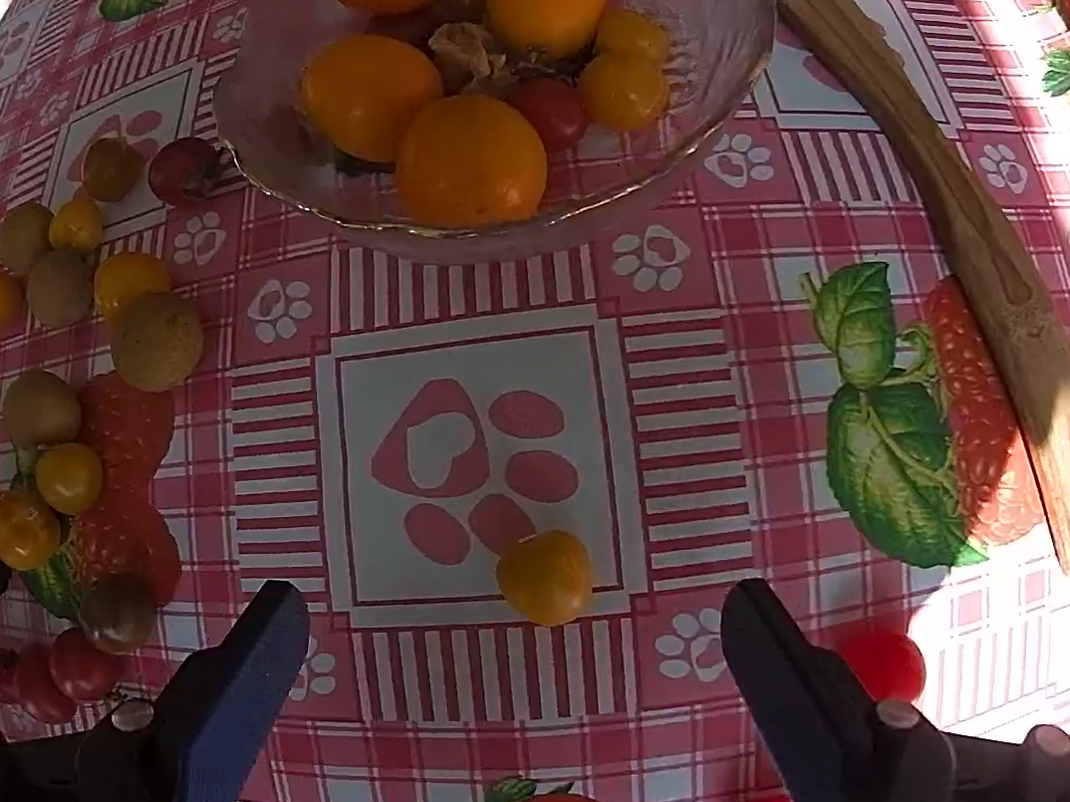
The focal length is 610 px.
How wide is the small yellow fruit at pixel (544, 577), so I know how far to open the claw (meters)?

0.020 m

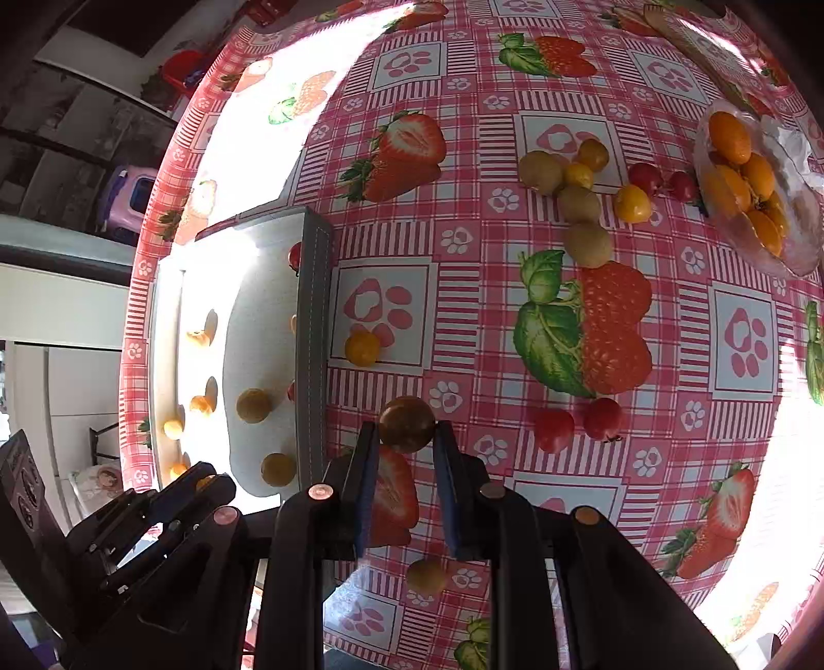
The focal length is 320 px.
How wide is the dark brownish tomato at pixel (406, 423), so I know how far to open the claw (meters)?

0.022 m

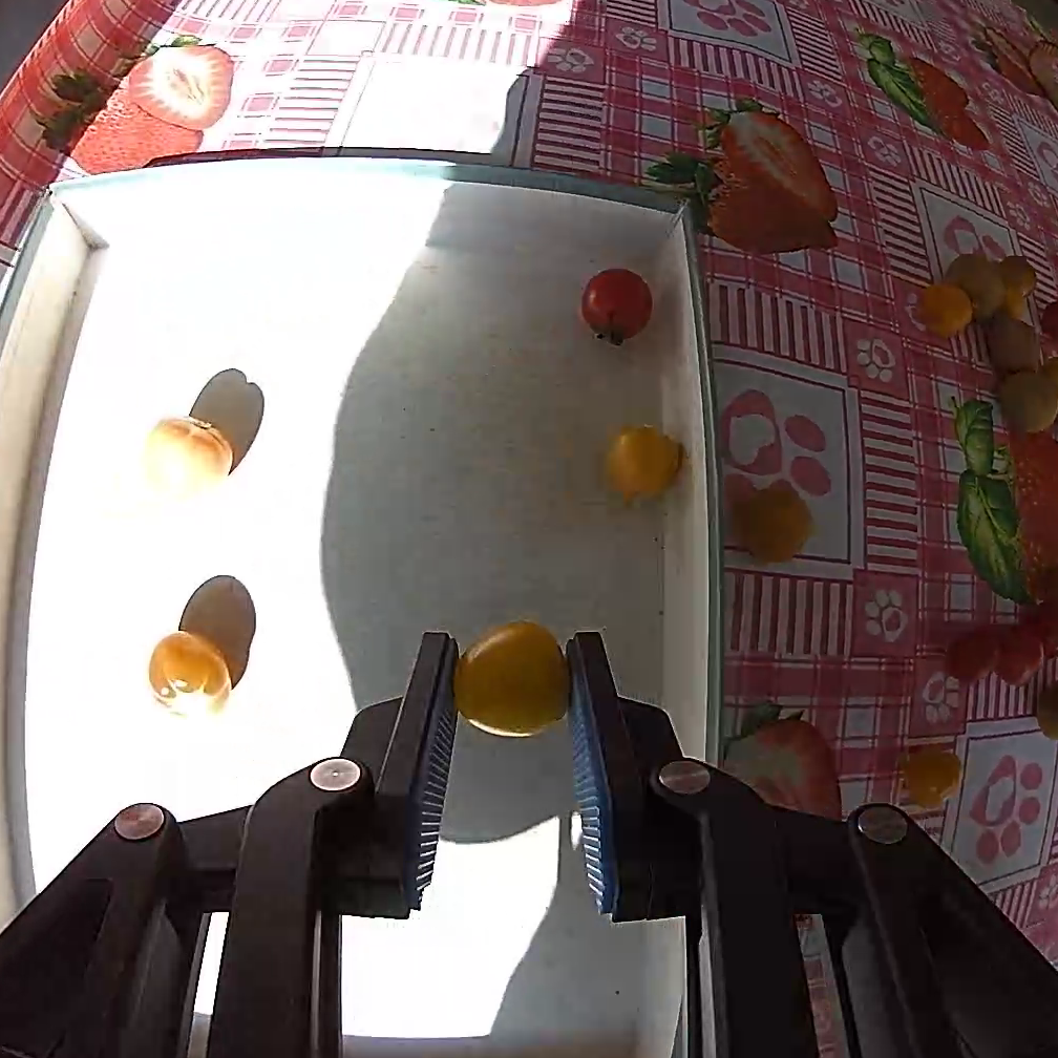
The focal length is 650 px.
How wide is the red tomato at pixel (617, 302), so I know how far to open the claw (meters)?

0.022 m

